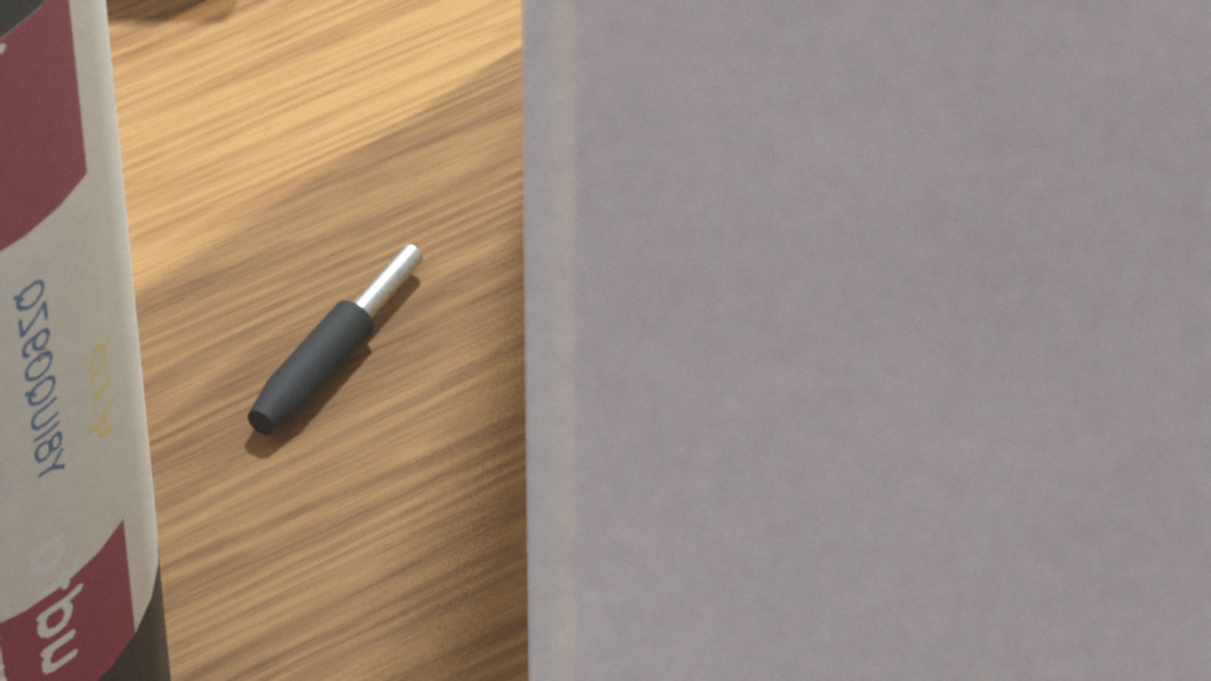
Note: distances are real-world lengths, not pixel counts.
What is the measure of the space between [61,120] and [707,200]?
0.535 ft

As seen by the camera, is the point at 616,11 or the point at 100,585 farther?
the point at 100,585

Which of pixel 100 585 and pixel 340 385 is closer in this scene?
pixel 100 585

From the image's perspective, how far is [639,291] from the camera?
13.81 inches

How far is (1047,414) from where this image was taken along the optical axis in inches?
14.17

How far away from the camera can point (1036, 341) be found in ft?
1.16

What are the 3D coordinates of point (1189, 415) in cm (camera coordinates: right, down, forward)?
(5.0, 0.6, 36.0)

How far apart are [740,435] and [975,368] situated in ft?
0.07

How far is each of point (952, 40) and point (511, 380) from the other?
0.32 metres

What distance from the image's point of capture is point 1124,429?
361mm

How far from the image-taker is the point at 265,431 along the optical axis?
637 mm

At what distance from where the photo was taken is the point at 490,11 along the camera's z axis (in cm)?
71.6

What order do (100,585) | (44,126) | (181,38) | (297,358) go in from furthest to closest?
(181,38), (297,358), (100,585), (44,126)

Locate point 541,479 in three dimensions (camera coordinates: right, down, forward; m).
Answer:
(-0.006, 0.012, 0.371)

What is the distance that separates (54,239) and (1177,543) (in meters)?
0.17

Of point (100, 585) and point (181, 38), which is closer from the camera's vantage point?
point (100, 585)

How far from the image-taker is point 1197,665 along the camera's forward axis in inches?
15.02

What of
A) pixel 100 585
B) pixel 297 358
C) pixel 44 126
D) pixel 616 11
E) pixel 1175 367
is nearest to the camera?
pixel 616 11

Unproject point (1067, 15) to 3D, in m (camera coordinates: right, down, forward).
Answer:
(0.036, -0.026, 0.330)

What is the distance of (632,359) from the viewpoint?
1.168 feet

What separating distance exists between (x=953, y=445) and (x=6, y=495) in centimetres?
18.3

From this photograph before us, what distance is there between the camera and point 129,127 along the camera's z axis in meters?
0.69

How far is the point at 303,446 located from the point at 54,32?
0.17 metres
